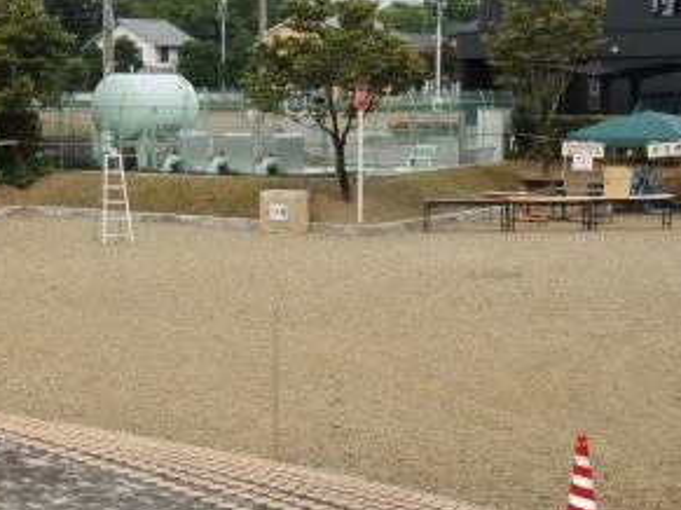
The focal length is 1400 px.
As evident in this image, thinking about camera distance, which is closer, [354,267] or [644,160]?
[354,267]

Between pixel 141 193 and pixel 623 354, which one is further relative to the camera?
pixel 141 193

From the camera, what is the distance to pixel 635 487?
10.3 m

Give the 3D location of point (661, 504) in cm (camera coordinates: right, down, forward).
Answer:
(221, 173, 987)

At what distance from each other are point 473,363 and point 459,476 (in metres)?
4.78

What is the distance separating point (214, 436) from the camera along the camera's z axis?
11.6 meters

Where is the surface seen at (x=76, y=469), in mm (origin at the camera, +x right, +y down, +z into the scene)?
(-1744, 1414, 9119)

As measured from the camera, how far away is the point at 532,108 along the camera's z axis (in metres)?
42.5

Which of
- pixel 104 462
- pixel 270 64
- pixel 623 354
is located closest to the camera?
pixel 104 462

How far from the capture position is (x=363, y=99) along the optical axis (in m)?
30.8

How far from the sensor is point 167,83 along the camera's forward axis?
4003cm

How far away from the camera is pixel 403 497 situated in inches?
356

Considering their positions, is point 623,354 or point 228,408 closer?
point 228,408

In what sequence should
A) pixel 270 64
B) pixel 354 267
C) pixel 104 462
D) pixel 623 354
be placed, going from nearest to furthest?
pixel 104 462
pixel 623 354
pixel 354 267
pixel 270 64

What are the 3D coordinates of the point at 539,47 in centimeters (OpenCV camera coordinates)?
(550, -575, 3977)

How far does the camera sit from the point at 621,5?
48401 mm

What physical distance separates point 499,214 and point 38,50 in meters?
12.6

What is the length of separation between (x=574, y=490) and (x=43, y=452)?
3604 millimetres

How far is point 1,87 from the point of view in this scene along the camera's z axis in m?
35.7

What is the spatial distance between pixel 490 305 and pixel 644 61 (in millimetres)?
30627

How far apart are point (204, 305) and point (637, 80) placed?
34321 mm

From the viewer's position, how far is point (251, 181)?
34191 millimetres

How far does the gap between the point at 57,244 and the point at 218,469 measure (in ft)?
61.8
